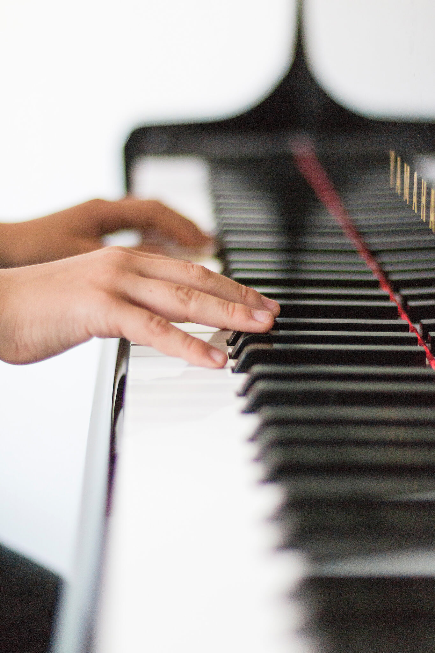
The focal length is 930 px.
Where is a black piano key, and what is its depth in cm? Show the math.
Location: (329, 355)
Opposite edges: (241, 355), (424, 355)
Span in the image = 424 - 241 = 183 px
Real span ≈ 9.2 cm
Distance from the camera = focal length × real span / span in the image = 930 × 9.2 / 183 = 46.8 cm
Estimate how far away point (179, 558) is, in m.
0.357
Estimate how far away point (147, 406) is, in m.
0.450
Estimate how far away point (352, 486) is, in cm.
37.7
